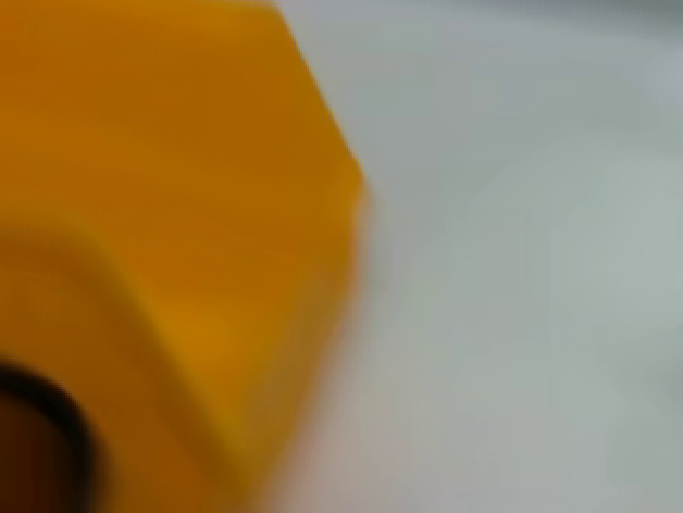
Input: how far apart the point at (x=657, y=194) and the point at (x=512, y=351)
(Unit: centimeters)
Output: About 13.1 cm.
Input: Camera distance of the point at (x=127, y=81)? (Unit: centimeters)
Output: It's roughly 44.3 cm from the lens.
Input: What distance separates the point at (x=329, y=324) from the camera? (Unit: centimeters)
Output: Roughly 45.0 cm.
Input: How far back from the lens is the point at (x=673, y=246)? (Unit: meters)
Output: I'd say 0.527 m.
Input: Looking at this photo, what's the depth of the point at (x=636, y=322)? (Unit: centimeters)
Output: It's about 48.5 cm away.
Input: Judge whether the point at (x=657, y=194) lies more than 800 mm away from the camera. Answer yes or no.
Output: no
